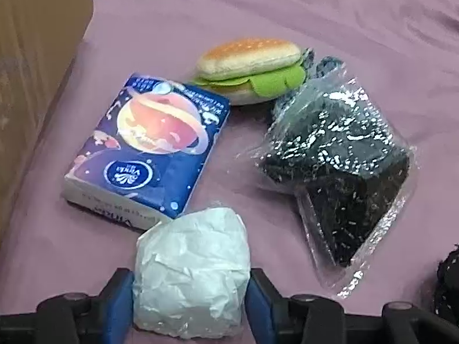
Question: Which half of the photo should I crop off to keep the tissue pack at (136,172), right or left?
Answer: right

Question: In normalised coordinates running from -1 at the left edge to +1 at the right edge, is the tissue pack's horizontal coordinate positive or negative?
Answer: negative

